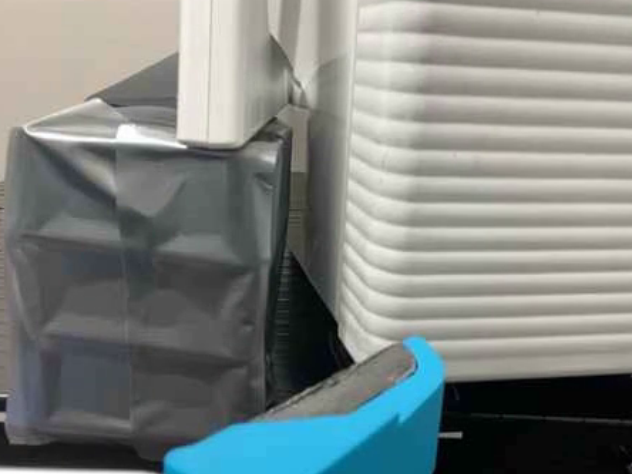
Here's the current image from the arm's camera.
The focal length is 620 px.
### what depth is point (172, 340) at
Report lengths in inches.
The depth is 9 in.

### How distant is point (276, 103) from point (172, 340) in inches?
Roughly 4 in in a straight line.

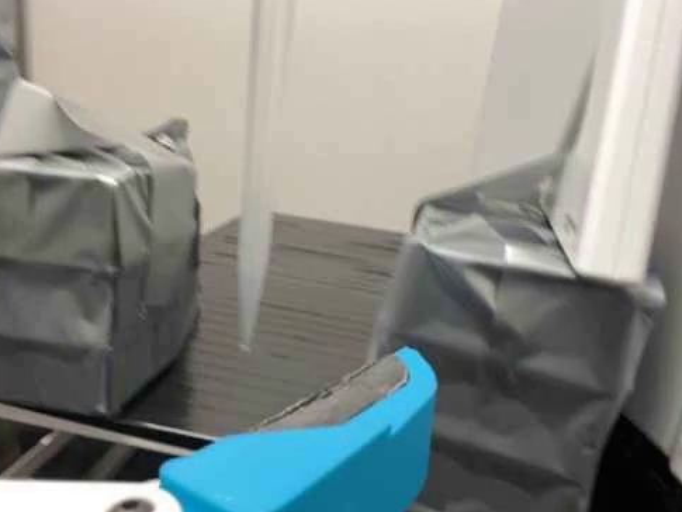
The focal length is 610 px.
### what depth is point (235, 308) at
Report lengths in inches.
The depth is 18 in.

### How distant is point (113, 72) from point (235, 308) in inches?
Roughly 22 in in a straight line.

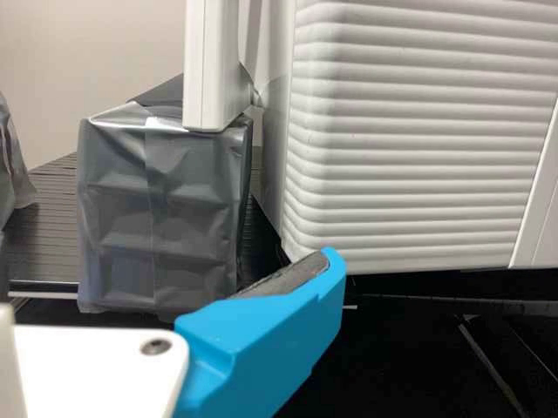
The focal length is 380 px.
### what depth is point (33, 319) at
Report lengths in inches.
The depth is 10 in.

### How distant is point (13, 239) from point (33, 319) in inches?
Roughly 4 in in a straight line.

